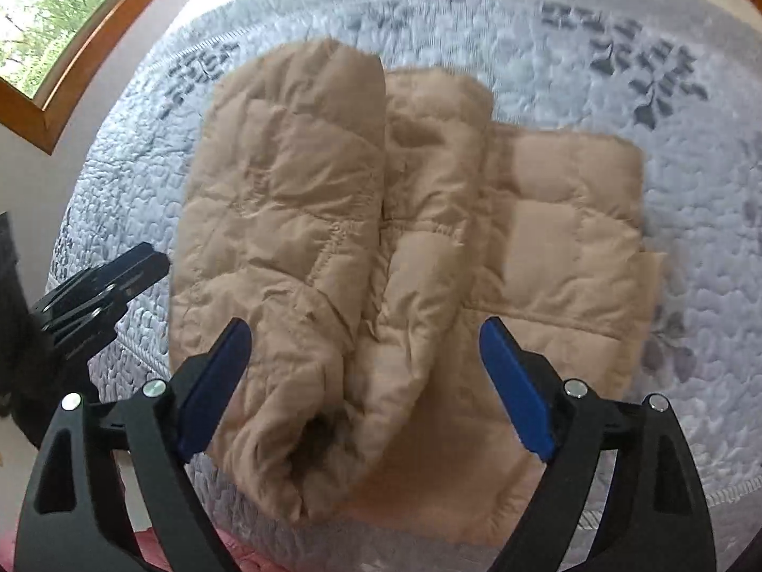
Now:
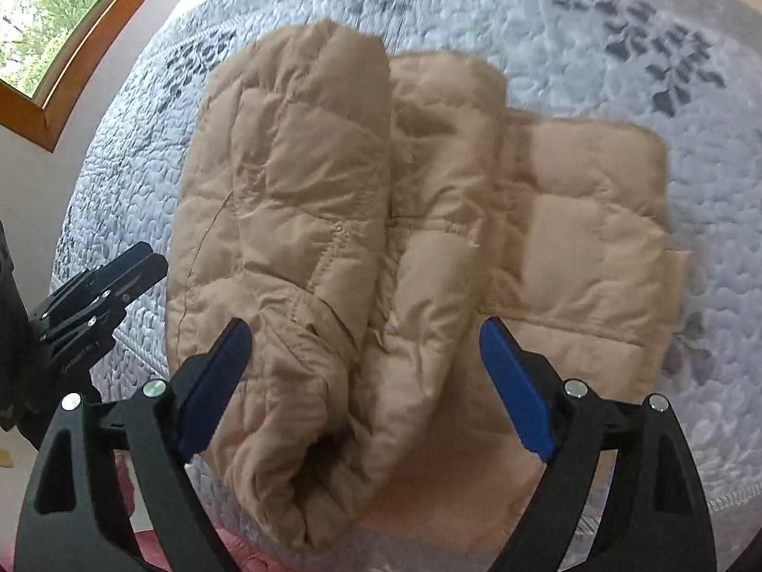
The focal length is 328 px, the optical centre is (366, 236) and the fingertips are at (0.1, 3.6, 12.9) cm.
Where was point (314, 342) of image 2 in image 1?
[313, 329]
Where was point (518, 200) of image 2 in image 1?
[500, 205]
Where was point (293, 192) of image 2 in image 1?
[296, 195]
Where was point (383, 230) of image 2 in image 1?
[377, 231]
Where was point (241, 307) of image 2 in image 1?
[245, 298]
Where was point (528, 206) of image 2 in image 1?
[509, 211]
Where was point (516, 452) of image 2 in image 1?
[501, 440]
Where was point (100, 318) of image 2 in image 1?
[104, 309]
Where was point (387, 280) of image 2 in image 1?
[380, 276]
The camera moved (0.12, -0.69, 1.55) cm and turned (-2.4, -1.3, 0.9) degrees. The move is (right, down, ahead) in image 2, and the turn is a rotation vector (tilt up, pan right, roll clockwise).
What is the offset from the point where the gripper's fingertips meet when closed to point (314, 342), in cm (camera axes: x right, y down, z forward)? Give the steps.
Same point in image 1: (313, 329)
Lens distortion: small
With the camera's turn undone = (313, 329) rotated by (2.4, 1.3, -0.9) degrees = (322, 315)
Shift in y = 315 - 342 = -27 px
Pixels from centre = 315 - 236 = 79 px
Depth = (focal length · move down - pixels from centre · move ahead) / shift = (328 · (-0.69) - 79 · 1.55) / (-27) = (-226.32 - 122.45) / (-27) = -348.77 / (-27) = 12.9 cm
Right of the camera ≈ -2.2 cm
Down from the camera ≈ 4.4 cm
Offset = (right, down, depth) - fingertips = (-2.2, 4.4, 12.9) - (0.1, 3.6, 12.9) = (-2.3, 0.8, 0.0) cm
If I closed now, would that point be between the fingertips? maybe
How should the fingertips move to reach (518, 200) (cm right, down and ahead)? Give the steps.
Same point in image 1: (500, 205)
Lens distortion: too large to triangulate
Depth by eye ≈ 15.1 cm
Right of the camera ≈ 7.6 cm
Down from the camera ≈ -1.8 cm
Offset = (right, down, depth) - fingertips = (7.6, -1.8, 15.1) - (0.1, 3.6, 12.9) = (7.5, -5.4, 2.2) cm
If I closed now, would that point be between the fingertips? no
